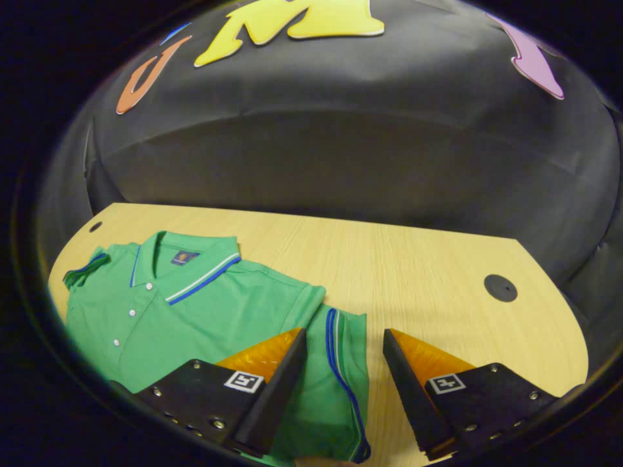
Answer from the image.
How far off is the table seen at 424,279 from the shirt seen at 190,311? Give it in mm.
249 mm
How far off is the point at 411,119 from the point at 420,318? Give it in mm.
276 mm
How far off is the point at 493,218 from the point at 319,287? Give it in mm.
338 mm
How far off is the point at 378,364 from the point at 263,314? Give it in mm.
107 mm
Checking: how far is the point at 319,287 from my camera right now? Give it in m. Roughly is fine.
0.20 m
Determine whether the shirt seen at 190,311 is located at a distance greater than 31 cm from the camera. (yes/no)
No
